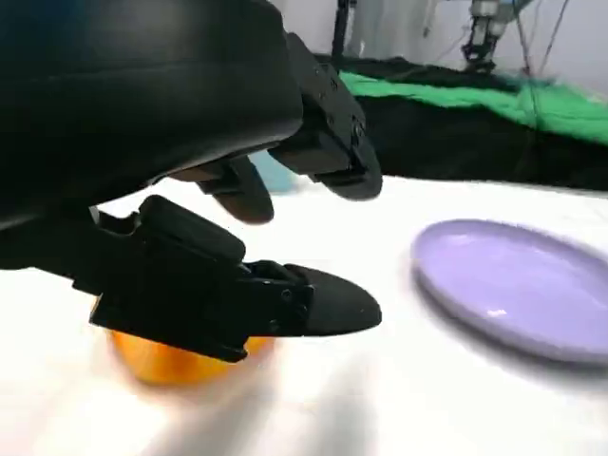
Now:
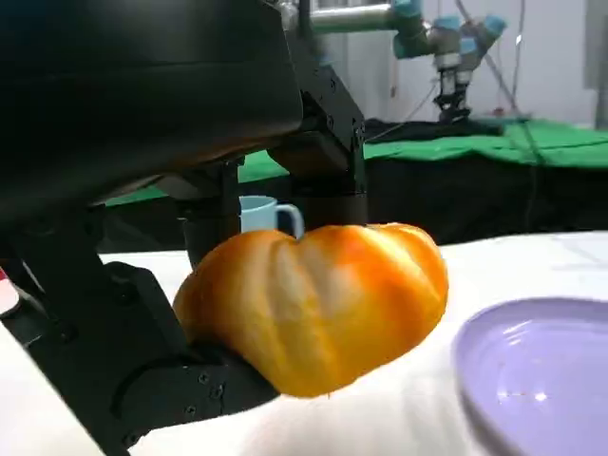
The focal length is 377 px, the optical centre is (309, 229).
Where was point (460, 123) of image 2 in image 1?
[482, 76]
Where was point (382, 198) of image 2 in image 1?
[390, 133]
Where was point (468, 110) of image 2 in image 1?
[493, 64]
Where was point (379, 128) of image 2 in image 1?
[404, 66]
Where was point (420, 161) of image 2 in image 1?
[431, 106]
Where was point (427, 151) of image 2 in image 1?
[439, 98]
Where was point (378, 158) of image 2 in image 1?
[395, 96]
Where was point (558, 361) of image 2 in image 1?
[481, 259]
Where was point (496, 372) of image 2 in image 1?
[437, 258]
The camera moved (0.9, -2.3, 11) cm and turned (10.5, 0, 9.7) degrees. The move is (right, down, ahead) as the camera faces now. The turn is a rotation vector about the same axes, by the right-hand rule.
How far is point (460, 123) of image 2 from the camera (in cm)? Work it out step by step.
In image 1: (482, 76)
Lens distortion: small
With the camera's turn undone = (482, 76) rotated by (-10.5, 0, -9.7) degrees = (451, 127)
Shift in x = 451 - 460 = -9 px, too small to triangulate
Estimated depth: about 120.9 cm
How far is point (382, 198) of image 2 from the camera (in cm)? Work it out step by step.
In image 1: (390, 133)
Lens distortion: small
With the camera's turn undone = (390, 133) rotated by (-10.5, 0, -9.7) degrees = (376, 192)
Shift in x = 376 - 382 = -6 px, too small to triangulate
Estimated depth: about 75.9 cm
